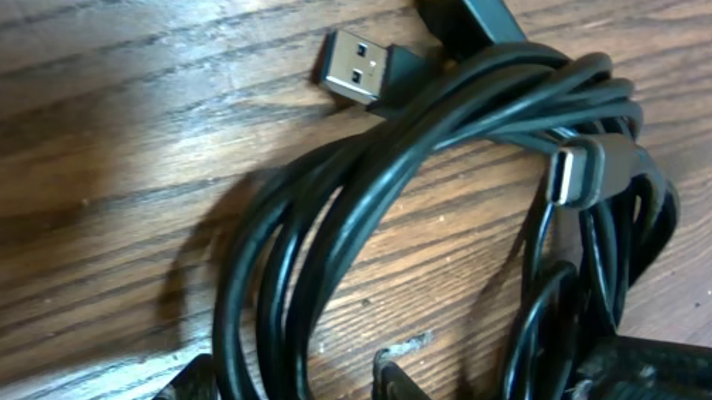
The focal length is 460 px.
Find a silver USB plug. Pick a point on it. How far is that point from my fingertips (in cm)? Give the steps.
Where the fingertips would meet: pixel (297, 381), depth ≈ 9.5 cm
Silver USB plug: pixel (355, 57), depth ≈ 9.8 cm
Ahead = object depth - fingertip depth = 9.8 - 9.5 = 0.3 cm
Right of the fingertips ≈ 1.2 cm
Down from the fingertips ≈ -6.8 cm
Total distance = sqrt(ahead^2 + right^2 + down^2) = sqrt(0.3^2 + 1.2^2 + (-6.8)^2) = 6.9 cm
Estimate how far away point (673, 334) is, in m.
0.228
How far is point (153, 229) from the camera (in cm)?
9.4
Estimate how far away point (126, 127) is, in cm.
8.6
